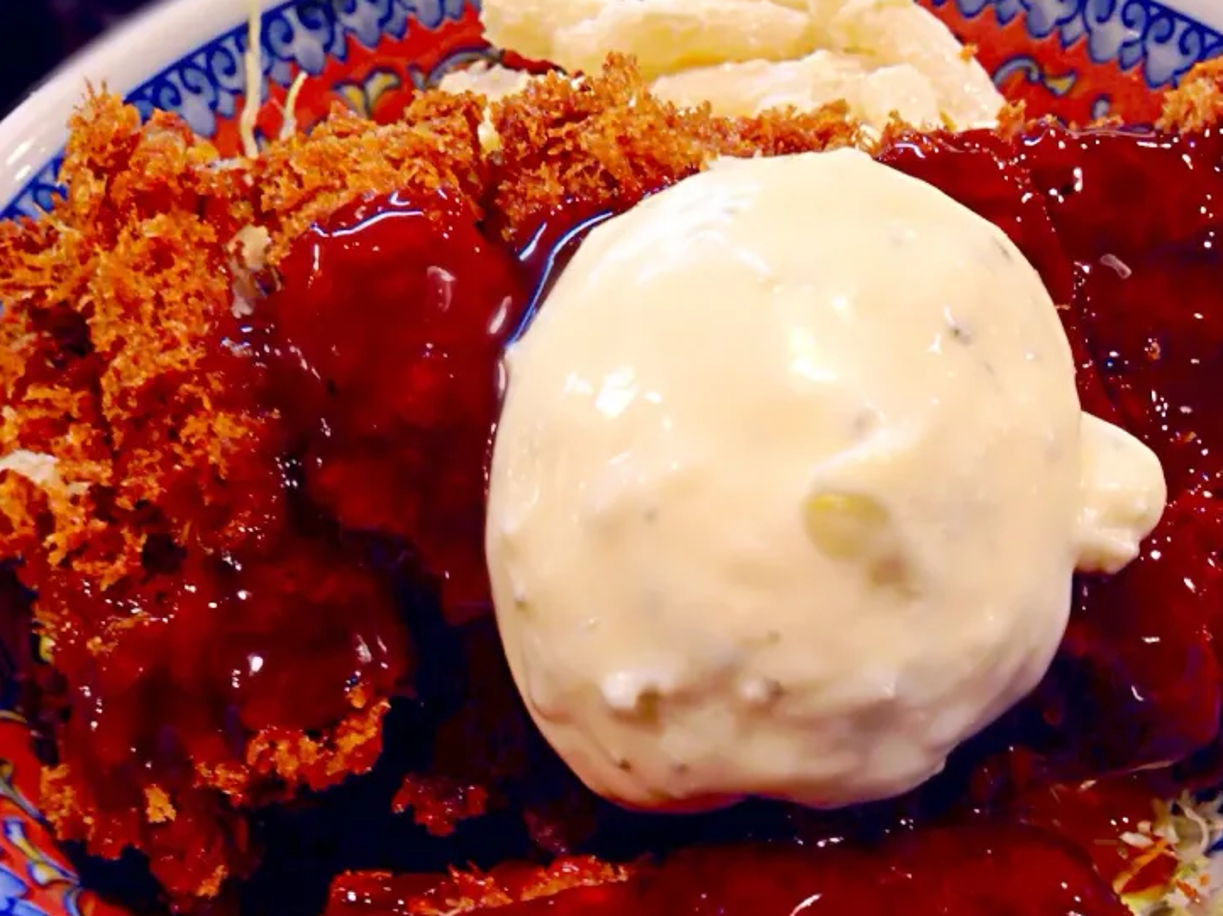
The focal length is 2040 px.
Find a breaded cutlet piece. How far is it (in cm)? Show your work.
Pixel: (185, 402)
Edge pixels: (43, 801), (422, 97)
Size in the image = √((422 − 43)² + (801 − 97)²) = 800 px
Physical size ≈ 8.2 cm
Distance from the camera = focal length × physical size / size in the image = 2040 × 8.2 / 800 = 20.9 cm
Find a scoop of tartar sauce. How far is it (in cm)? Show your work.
Pixel: (793, 486)
Edge pixels: (590, 786), (976, 217)
Size in the image = √((976 − 590)² + (786 − 217)²) = 688 px
Physical size ≈ 6.3 cm
Distance from the camera = focal length × physical size / size in the image = 2040 × 6.3 / 688 = 18.7 cm
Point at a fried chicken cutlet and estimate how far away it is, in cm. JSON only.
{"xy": [251, 458], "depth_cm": 19.9}
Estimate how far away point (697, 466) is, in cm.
18.3
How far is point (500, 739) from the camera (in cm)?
20.8
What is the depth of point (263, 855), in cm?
21.0
